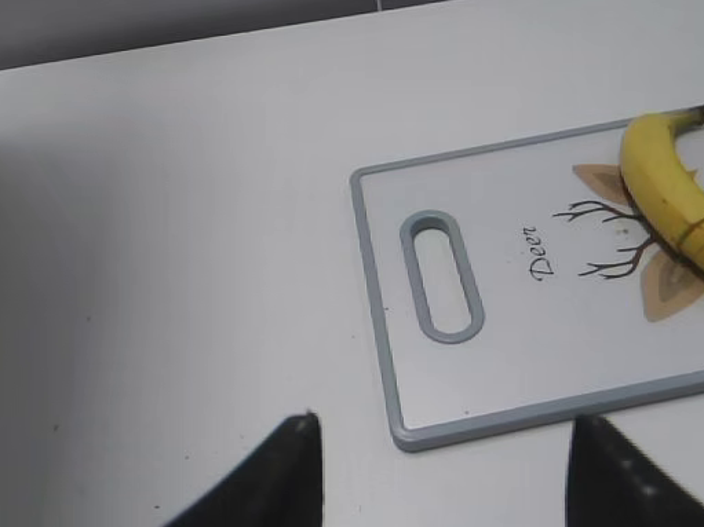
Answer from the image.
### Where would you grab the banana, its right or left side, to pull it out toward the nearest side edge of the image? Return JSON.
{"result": "right"}

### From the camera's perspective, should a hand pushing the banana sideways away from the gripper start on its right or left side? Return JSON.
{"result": "left"}

